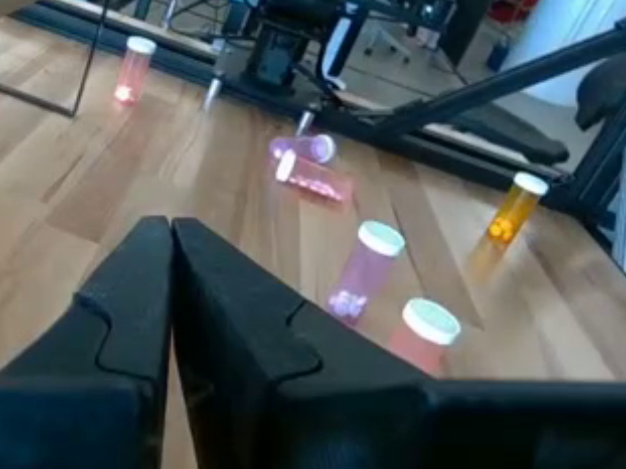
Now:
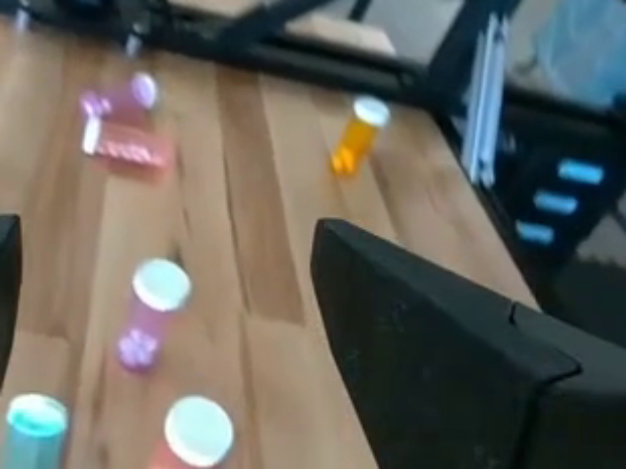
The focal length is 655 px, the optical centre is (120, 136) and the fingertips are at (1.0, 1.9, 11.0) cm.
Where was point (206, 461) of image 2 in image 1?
[442, 340]
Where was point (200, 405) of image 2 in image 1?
[429, 305]
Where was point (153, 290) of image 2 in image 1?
[377, 236]
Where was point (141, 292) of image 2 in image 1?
[366, 239]
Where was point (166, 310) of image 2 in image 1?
[387, 255]
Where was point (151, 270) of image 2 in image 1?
[373, 227]
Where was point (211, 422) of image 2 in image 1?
[441, 316]
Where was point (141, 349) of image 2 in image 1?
[351, 302]
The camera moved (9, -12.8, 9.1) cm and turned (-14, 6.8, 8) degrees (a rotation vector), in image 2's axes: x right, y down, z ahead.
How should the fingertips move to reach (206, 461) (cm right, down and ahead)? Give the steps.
Same point in image 1: (442, 340)
Lens distortion: small
Corrected for the turn = (442, 340) rotated by (14, -6.8, -8) degrees = (353, 131)
Shift in y = 131 - 461 = -330 px
Pixels from centre = 131 - 136 = -5 px
Depth = (focal length * move down - pixels from centre * move ahead) / shift = (655 * (-12.8) - (-5) * 9.1) / (-330) = (-8384 - (-45.5)) / (-330) = -8338.5 / (-330) = 25.3 cm
Right of the camera = (x - centre x) * depth / focal length = (206 - 120) * 25.3 / 655 = 3.3 cm
Down from the camera = (y - centre y) * depth / focal length = (461 - 136) * 25.3 / 655 = 12.6 cm
Offset = (right, down, depth) - fingertips = (3.3, 12.6, 25.3) - (1.0, 1.9, 11.0) = (2.3, 10.7, 14.3) cm
Between the fingers? no
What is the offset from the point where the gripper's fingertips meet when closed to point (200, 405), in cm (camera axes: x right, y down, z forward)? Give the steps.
Same point in image 1: (429, 305)
Lens distortion: small
Corrected for the turn = (429, 305) rotated by (14, -6.8, -8) degrees = (341, 102)
Shift in y = 102 - 405 = -303 px
Pixels from centre = 102 - 136 = -34 px
Depth = (focal length * move down - pixels from centre * move ahead) / shift = (655 * (-12.8) - (-34) * 9.1) / (-303) = (-8384 - (-309.4)) / (-303) = -8074.6 / (-303) = 26.6 cm
Right of the camera = (x - centre x) * depth / focal length = (200 - 120) * 26.6 / 655 = 3.2 cm
Down from the camera = (y - centre y) * depth / focal length = (405 - 136) * 26.6 / 655 = 10.9 cm
Offset = (right, down, depth) - fingertips = (3.2, 10.9, 26.6) - (1.0, 1.9, 11.0) = (2.2, 9.0, 15.6) cm
Between the fingers? no
